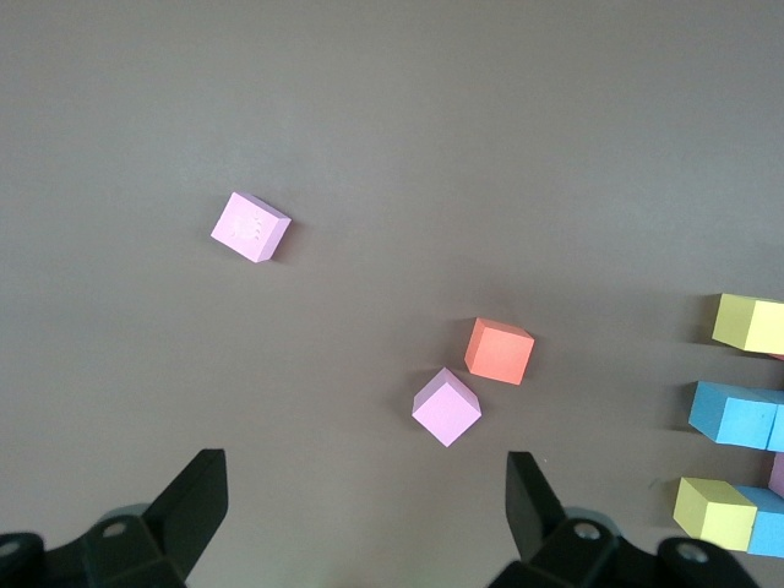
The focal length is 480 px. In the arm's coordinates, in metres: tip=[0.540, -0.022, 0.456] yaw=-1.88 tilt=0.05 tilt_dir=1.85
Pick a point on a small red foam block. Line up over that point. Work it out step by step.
Small red foam block: pixel (499, 348)
Going straight down, the gripper lands at: (402, 306)
Error right in the picture ≈ 0.116 m
Error up in the picture ≈ -0.044 m
Picture right, in the arm's axes = (cos(yaw), sin(yaw)) = (cos(-1.88), sin(-1.88)) = (-0.304, -0.953)
Picture up, in the arm's axes = (-sin(yaw), cos(yaw)) = (0.953, -0.304)
Move = error right · picture right + error up · picture up = 0.116 · (-0.304, -0.953) + (-0.044) · (0.953, -0.304) = (-0.077, -0.097) m
New position = tip + move = (0.540, -0.022) + (-0.077, -0.097) = (0.463, -0.119) m
Distance to move = √((-0.077)² + (-0.097)²) = 0.124 m
Already lined up (within 0.02 m)? 0.124 ≥ 0.02, so no
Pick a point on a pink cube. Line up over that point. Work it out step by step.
Pink cube: pixel (251, 227)
Going straight down, the gripper lands at: (402, 306)
Error right in the picture ≈ -0.174 m
Error up in the picture ≈ 0.104 m
Picture right, in the arm's axes = (cos(yaw), sin(yaw)) = (cos(-1.88), sin(-1.88)) = (-0.304, -0.953)
Picture up, in the arm's axes = (-sin(yaw), cos(yaw)) = (0.953, -0.304)
Move = error right · picture right + error up · picture up = -0.174 · (-0.304, -0.953) + 0.104 · (0.953, -0.304) = (0.152, 0.134) m
New position = tip + move = (0.540, -0.022) + (0.152, 0.134) = (0.692, 0.112) m
Distance to move = √(0.152² + 0.134²) = 0.203 m
Already lined up (within 0.02 m)? 0.203 ≥ 0.02, so no
